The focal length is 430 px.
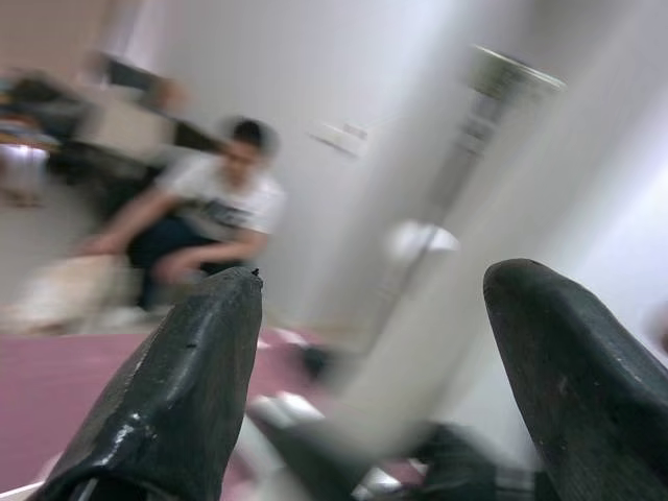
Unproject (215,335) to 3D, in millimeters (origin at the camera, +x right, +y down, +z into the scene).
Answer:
(-20, 14, 70)

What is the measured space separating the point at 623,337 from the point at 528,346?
0.017 meters

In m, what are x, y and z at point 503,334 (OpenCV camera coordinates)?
(0.035, 0.018, 0.090)

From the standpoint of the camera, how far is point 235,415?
0.243 feet

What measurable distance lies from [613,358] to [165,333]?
69 mm

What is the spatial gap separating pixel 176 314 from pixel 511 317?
0.065 m

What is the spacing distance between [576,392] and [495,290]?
0.032 meters

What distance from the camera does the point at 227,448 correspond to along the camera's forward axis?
71 millimetres

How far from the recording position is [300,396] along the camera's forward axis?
553 millimetres

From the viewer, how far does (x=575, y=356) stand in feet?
0.217

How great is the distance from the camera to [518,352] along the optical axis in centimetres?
8.3

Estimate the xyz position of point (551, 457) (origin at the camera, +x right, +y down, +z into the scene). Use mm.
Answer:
(36, 36, 72)

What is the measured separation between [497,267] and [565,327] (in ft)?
0.092

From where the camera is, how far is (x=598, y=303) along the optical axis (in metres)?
0.075

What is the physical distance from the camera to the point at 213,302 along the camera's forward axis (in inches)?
3.00

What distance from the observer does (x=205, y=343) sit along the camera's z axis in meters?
0.067

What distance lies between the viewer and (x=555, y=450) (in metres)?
0.071
